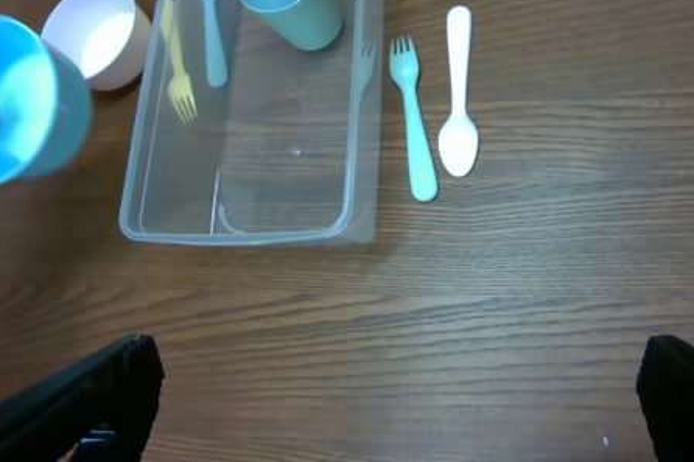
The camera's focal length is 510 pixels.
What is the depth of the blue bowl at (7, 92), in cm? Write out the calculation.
True size ~ 11.9 cm
Endpoints: (0, 15), (15, 178)
Apparent size = sqrt((15 - 0)**2 + (178 - 15)**2) = 164 px
Distance = focal length * true size / apparent size = 510 * 11.9 / 164 = 37.0 cm
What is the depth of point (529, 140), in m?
0.41
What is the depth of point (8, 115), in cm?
38.8
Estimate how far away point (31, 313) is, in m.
0.49
